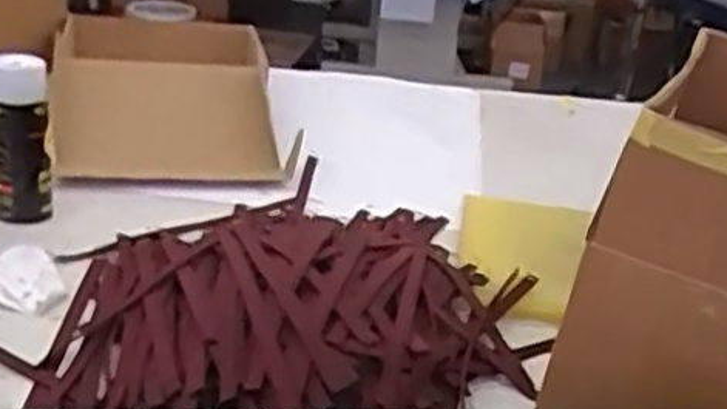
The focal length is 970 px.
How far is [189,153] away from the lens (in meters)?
1.522

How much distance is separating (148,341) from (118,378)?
55 millimetres

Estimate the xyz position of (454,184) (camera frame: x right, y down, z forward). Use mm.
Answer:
(178, -38, 1878)

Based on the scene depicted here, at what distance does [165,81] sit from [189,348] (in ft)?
2.509

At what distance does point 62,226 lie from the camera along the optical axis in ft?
4.054

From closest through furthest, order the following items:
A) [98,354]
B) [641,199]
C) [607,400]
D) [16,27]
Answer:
[641,199], [607,400], [98,354], [16,27]

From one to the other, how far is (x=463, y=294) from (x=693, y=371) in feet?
1.118

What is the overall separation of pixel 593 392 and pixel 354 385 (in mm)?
234

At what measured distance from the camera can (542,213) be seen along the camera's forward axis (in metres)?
1.339

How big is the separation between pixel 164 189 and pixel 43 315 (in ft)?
1.210

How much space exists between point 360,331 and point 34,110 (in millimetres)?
503

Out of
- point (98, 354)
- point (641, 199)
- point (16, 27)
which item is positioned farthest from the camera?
point (16, 27)

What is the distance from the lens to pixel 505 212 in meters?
1.347

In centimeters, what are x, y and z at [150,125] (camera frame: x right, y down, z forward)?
(-32.4, -11.9, 155.1)

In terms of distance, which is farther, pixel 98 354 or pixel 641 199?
pixel 98 354

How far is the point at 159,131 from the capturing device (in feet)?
5.072

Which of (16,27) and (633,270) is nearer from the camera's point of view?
(633,270)

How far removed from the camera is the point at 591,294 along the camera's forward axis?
844 mm

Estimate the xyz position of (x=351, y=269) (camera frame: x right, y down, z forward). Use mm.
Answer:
(-12, 71, 1064)

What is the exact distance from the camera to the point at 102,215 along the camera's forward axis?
1.274 metres

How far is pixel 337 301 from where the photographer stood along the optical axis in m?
0.953

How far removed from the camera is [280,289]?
3.153ft
